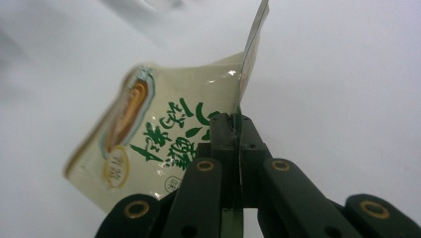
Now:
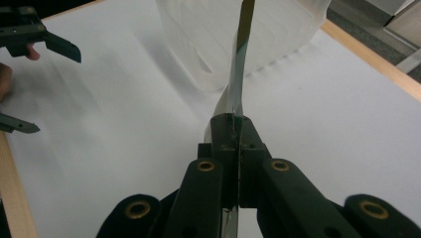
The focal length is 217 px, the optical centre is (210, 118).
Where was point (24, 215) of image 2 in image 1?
out of view
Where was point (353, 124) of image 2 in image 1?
[359, 11]
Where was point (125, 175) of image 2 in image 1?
[70, 129]
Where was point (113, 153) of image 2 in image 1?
[52, 107]
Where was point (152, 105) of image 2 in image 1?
[95, 43]
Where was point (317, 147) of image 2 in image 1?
[315, 47]
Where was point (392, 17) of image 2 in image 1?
out of view
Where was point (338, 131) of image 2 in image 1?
[339, 23]
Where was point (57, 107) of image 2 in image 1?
out of view
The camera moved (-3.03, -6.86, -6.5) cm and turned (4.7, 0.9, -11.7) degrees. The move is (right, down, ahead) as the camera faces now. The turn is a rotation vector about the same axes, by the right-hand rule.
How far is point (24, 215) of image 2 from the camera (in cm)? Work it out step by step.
In image 1: out of view, so can't triangulate
Estimated depth ≈ 23.4 cm
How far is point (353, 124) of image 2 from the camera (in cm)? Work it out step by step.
In image 1: (359, 11)
Lens distortion: small
Corrected for the turn = (359, 11) rotated by (-4.7, -0.9, 11.7) degrees = (366, 63)
Parallax in y = 63 - 124 = -61 px
Pixels from centre = 63 - 118 = -55 px
Depth = (focal length · move down - pixels from centre · move ahead) / parallax = (217 · (-6.86) - (-55) · (-6.5)) / (-61) = (-1488.62 - 357.5) / (-61) = -1846.12 / (-61) = 30.3 cm
